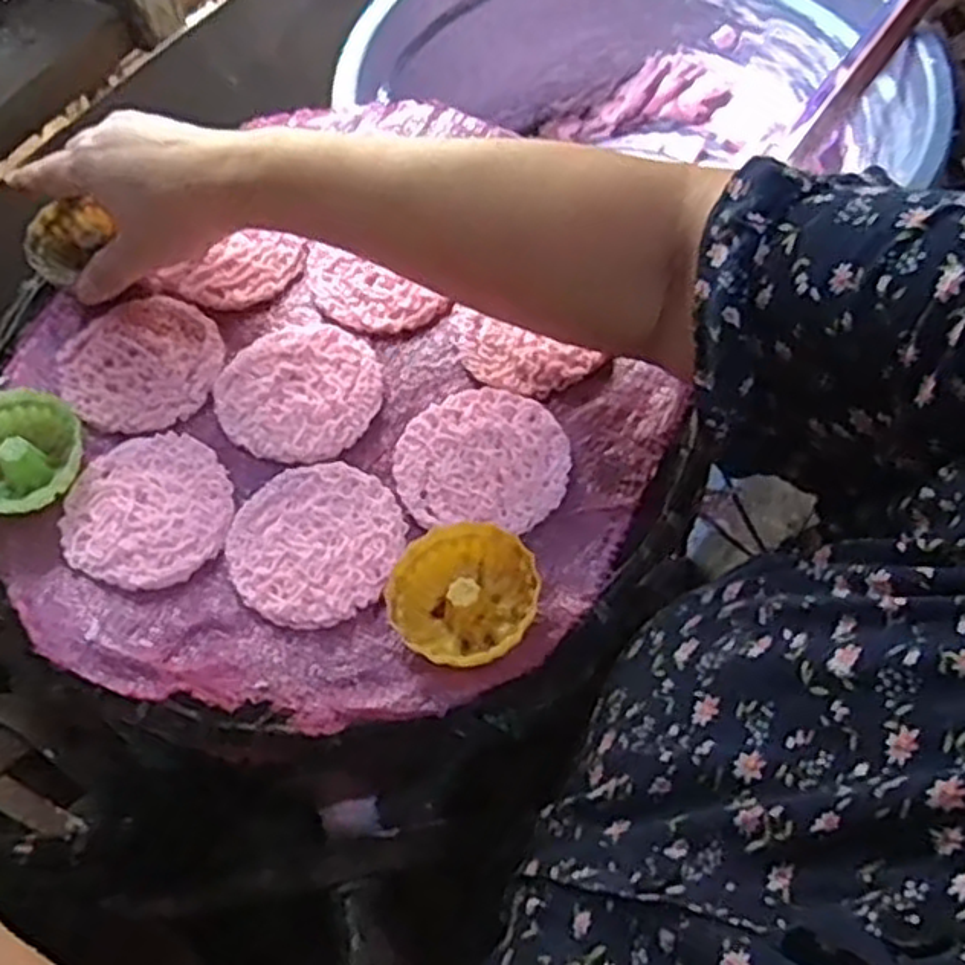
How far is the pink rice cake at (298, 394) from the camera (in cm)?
46.2
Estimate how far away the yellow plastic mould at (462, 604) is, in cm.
39.1
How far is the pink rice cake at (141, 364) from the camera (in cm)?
47.4
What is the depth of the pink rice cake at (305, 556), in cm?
41.9
